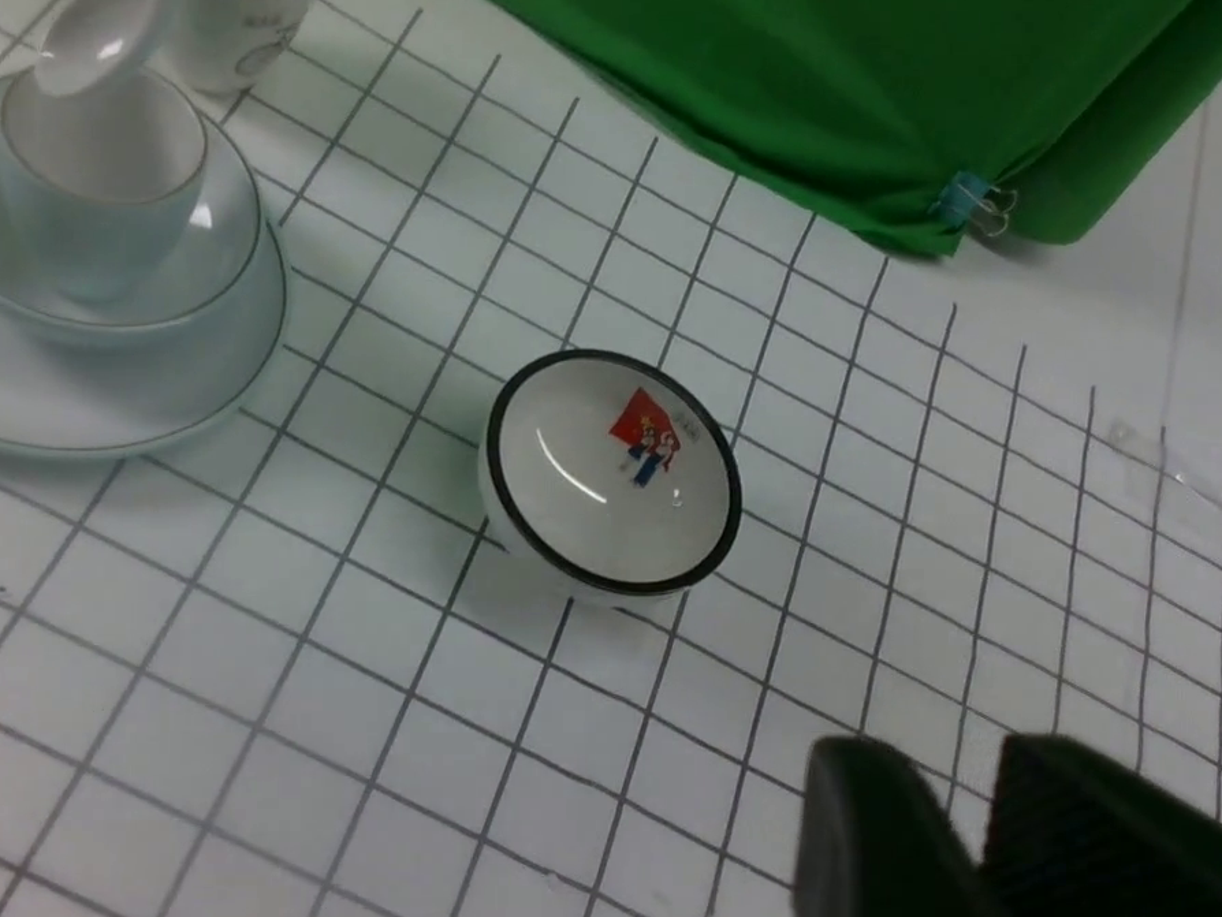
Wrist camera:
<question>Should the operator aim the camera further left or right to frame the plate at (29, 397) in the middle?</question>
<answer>left</answer>
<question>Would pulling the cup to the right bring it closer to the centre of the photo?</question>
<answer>yes</answer>
